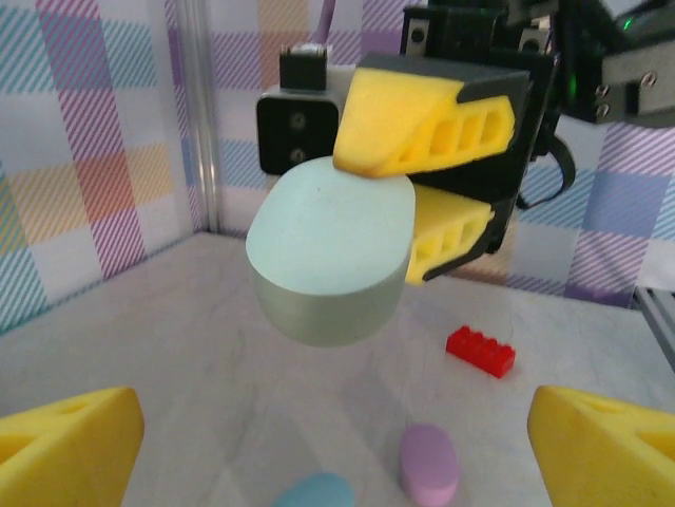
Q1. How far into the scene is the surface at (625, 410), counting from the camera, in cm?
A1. 7.2 centimetres

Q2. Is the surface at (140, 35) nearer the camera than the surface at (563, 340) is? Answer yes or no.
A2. no

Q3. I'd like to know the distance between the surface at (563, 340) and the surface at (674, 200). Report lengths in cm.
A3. 26.8 centimetres

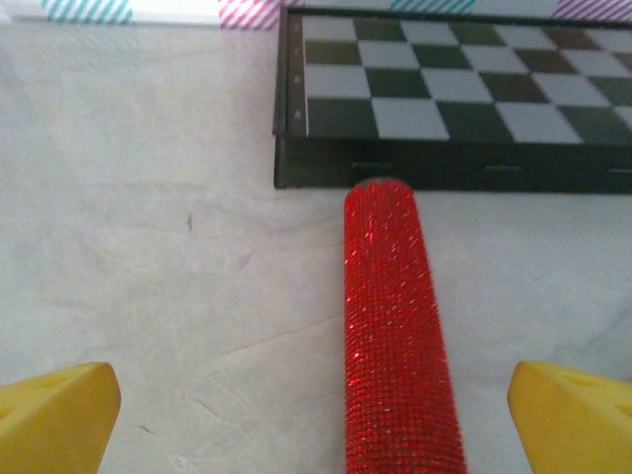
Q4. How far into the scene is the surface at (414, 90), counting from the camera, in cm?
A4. 25.0 centimetres

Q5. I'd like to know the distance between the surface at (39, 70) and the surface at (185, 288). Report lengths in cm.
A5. 26.5 centimetres

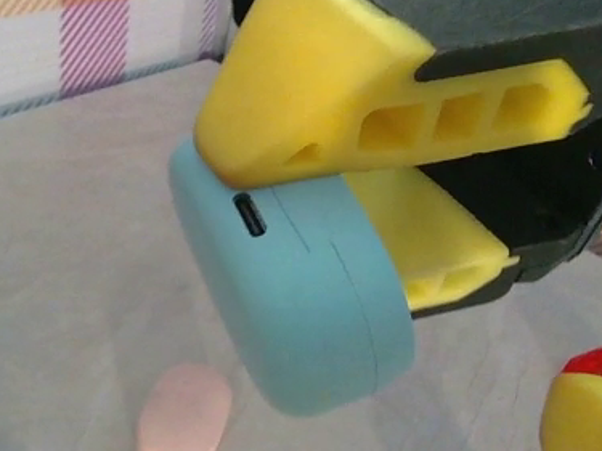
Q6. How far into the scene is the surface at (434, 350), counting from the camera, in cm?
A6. 42.9 centimetres

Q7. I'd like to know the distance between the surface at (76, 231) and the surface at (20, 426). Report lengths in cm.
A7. 15.8 centimetres

